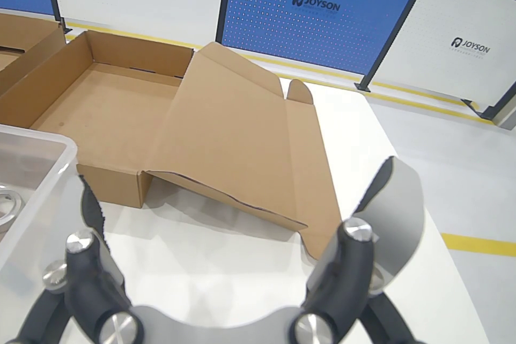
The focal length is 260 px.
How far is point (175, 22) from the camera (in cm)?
229.6
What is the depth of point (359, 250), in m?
0.07
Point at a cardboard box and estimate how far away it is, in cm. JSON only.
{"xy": [220, 133], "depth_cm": 36.0}
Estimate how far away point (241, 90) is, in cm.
46.4
